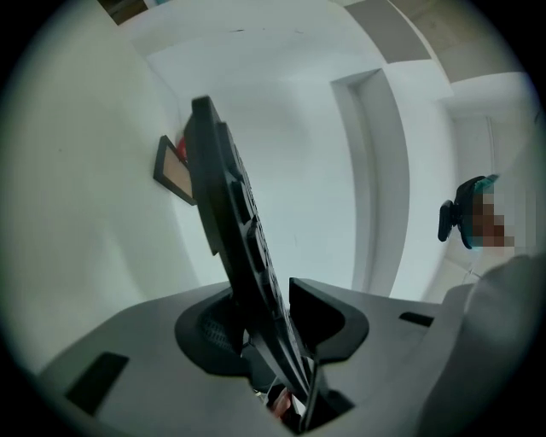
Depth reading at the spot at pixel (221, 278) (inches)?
16.5
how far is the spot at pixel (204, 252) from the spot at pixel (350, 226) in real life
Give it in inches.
22.9
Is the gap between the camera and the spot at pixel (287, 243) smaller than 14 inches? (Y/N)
N.
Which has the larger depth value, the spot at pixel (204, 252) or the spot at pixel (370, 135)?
spot at pixel (370, 135)
